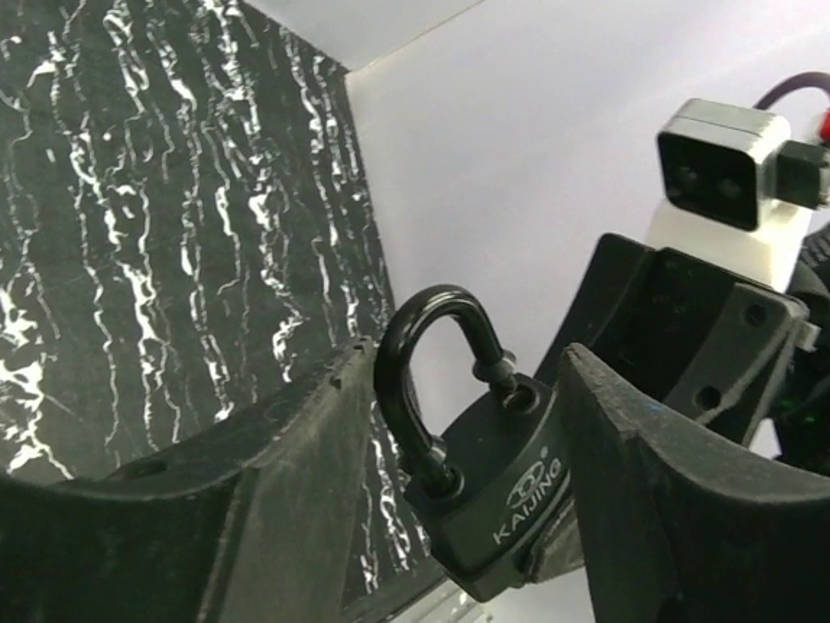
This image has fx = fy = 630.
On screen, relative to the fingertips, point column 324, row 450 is lower.
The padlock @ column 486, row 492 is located 0.049 meters from the end effector's fingertips.
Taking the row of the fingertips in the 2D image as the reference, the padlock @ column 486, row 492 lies below it.
